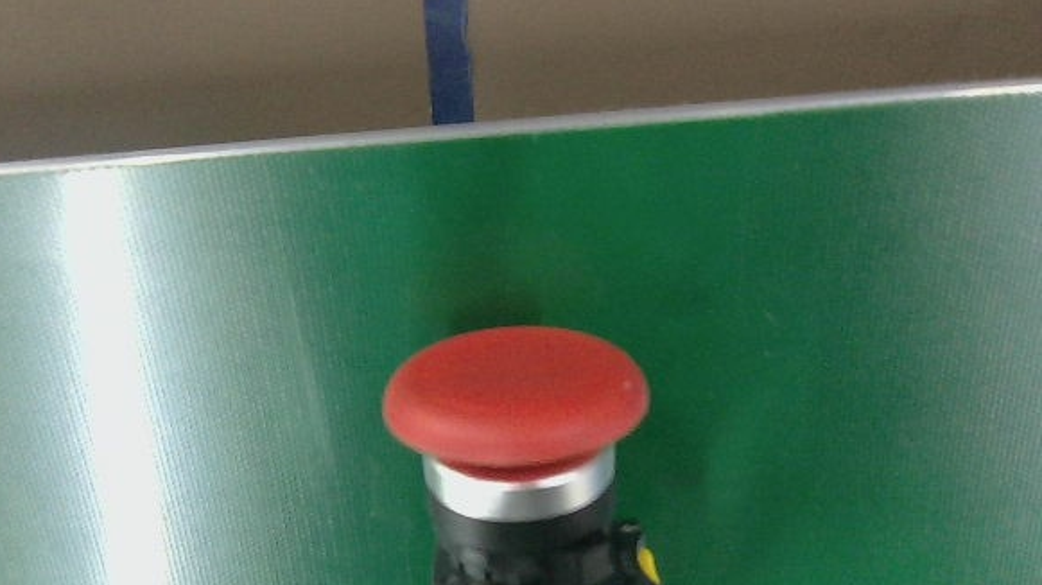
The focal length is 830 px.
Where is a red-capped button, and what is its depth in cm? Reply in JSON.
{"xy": [510, 399], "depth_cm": 12.2}
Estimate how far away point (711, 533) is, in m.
0.16
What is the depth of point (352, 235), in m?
0.14
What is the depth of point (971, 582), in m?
0.16
